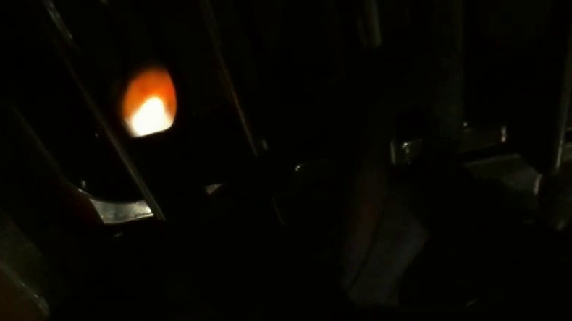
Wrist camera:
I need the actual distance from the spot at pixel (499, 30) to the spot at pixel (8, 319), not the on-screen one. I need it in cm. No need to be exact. 33cm
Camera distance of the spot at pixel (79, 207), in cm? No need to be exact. 26cm
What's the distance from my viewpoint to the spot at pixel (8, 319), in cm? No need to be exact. 33cm
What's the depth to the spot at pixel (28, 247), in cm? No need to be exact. 33cm
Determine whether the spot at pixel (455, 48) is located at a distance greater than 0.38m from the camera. no
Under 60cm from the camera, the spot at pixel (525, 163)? yes
